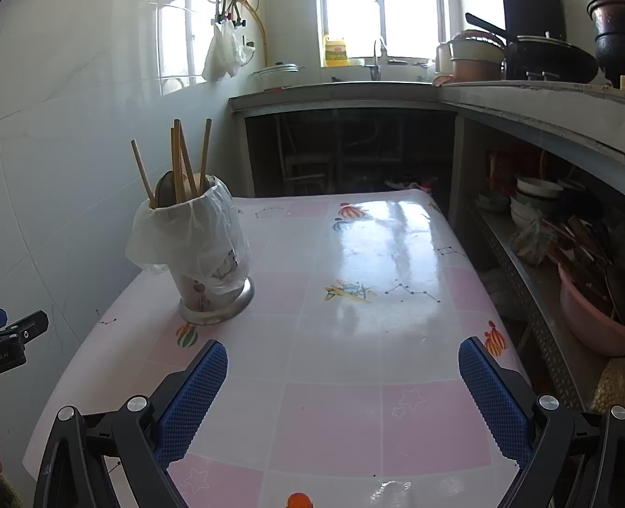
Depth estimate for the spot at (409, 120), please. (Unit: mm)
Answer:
1329 mm or so.
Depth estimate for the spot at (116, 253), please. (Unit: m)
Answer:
It's roughly 0.664 m from the lens.
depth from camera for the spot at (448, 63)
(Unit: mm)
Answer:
Approximately 1105 mm.
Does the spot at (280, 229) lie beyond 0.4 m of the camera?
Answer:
yes
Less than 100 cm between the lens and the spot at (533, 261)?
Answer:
yes
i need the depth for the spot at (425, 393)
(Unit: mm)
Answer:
Depth: 237 mm.
